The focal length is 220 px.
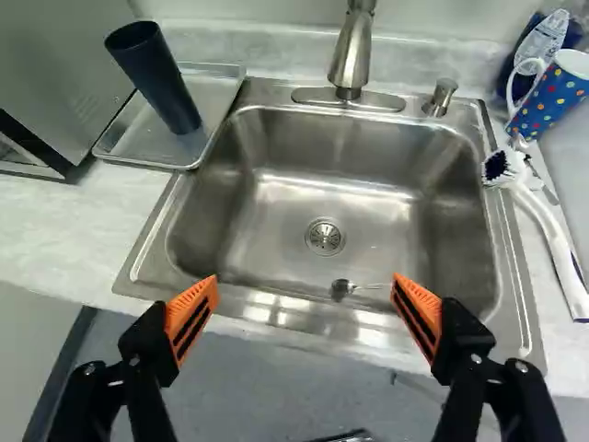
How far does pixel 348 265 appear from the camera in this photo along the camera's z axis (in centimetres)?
56.9

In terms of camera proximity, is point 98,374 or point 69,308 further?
point 69,308

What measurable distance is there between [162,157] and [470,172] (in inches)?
24.30

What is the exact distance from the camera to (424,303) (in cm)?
13.7

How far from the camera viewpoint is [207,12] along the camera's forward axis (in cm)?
49.0

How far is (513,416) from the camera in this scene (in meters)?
0.093

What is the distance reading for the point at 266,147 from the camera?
60.0cm

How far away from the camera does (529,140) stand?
1.442 ft

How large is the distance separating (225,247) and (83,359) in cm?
115.9

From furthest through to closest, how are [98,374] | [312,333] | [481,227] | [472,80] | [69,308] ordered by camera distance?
[69,308]
[472,80]
[481,227]
[312,333]
[98,374]

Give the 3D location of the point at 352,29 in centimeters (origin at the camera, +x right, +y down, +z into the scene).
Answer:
(5.8, -23.5, 25.5)

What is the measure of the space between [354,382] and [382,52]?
1.222 meters

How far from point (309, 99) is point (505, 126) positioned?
1.397 ft

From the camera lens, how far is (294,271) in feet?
1.855

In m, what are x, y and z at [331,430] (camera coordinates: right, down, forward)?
(0.123, 0.870, 0.943)

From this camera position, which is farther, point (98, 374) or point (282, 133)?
point (282, 133)

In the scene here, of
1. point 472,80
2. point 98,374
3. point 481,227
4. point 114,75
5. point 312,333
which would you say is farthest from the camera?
point 472,80

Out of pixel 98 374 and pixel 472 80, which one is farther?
pixel 472 80

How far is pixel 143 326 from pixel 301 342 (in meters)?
0.232

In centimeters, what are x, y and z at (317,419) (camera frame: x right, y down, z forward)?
(6.1, 83.4, 95.8)

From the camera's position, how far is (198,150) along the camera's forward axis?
1.465 feet

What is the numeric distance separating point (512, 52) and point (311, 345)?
68.6cm

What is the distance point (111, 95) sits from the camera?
0.449 meters
